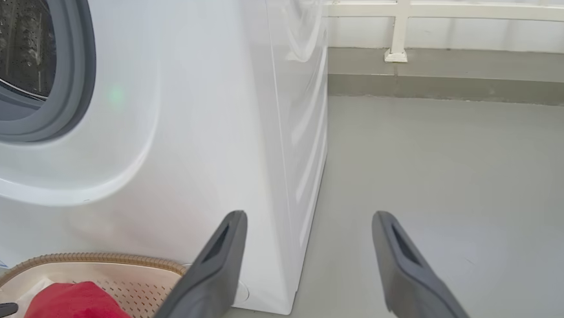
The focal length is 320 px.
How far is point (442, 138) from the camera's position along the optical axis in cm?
84.9

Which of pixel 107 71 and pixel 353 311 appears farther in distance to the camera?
pixel 353 311

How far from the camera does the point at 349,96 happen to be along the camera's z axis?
1.093m

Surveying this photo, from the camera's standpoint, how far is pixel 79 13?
26.3 centimetres

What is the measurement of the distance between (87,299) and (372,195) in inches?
21.53

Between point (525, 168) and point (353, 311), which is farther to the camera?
point (525, 168)

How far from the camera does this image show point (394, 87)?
1041mm

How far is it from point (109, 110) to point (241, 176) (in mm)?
141

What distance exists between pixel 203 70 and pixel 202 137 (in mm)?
61

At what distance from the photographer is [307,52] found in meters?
0.451

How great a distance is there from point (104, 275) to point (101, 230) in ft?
0.263

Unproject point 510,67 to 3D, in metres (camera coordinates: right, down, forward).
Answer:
(0.736, -0.296, 1.010)

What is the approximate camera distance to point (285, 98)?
33.3 centimetres

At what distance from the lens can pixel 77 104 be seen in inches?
12.48

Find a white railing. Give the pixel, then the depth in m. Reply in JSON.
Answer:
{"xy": [402, 6], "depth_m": 1.037}

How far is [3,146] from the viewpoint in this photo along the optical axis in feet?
1.269

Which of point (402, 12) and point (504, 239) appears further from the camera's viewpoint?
point (402, 12)

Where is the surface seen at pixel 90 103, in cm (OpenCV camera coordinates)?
(-18.2, -5.2, 31.6)
